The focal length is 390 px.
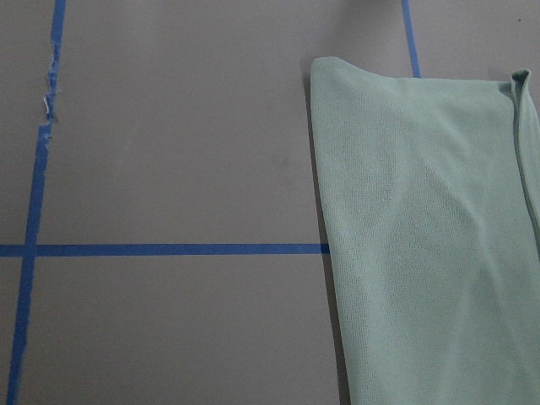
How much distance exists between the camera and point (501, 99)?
49.2 centimetres

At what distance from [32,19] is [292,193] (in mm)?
301

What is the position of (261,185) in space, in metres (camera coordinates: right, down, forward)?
(-0.008, -0.019, 0.384)

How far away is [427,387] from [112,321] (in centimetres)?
28.9

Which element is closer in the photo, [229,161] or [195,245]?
[195,245]

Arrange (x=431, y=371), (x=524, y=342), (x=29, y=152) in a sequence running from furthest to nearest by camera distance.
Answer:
(x=524, y=342), (x=431, y=371), (x=29, y=152)

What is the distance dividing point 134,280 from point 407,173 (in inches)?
11.65

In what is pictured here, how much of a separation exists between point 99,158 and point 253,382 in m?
0.239

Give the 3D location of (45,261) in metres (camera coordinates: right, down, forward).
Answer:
(-0.184, 0.047, 0.320)

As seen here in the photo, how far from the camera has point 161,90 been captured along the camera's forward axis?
1.265 feet

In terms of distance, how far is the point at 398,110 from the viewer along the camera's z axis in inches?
17.58

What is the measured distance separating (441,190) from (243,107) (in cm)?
23.3

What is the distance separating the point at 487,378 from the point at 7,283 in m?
0.441

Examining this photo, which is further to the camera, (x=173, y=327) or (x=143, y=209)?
(x=143, y=209)

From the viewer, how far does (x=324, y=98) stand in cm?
42.5

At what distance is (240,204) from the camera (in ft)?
1.222

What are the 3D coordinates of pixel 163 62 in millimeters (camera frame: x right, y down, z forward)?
(-108, -143, 395)

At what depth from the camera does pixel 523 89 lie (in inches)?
19.60

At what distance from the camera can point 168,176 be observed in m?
0.364

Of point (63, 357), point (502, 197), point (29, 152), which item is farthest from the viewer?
point (502, 197)

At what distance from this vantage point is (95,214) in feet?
1.113

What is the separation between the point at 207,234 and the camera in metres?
0.357
